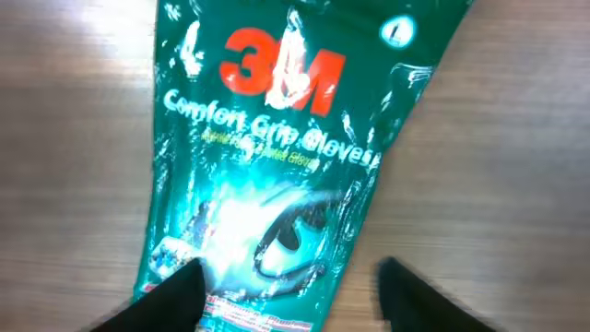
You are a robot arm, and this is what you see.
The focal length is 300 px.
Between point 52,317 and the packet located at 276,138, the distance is 236 mm.
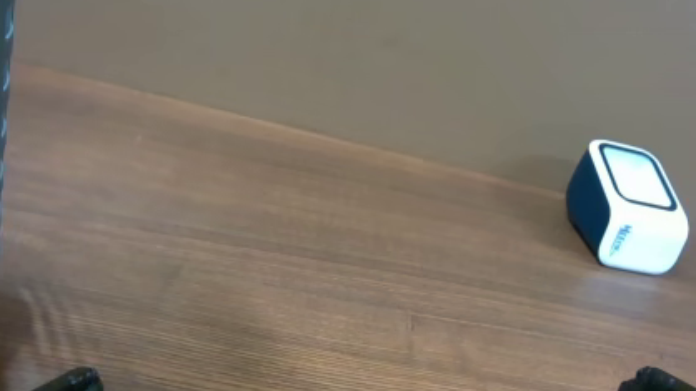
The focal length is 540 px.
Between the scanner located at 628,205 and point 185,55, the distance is 476 mm.
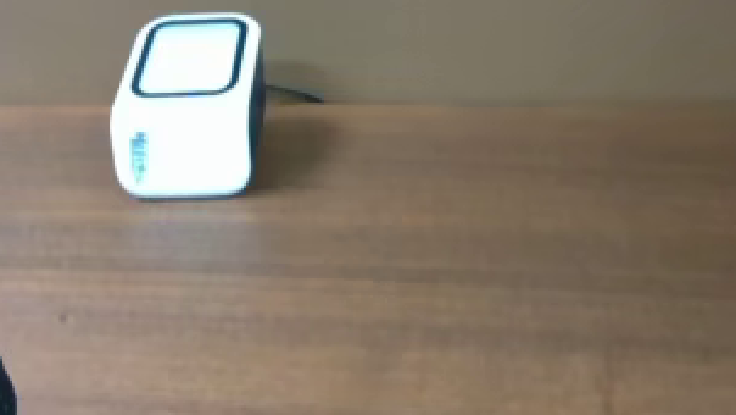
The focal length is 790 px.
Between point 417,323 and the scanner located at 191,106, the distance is 209 mm.
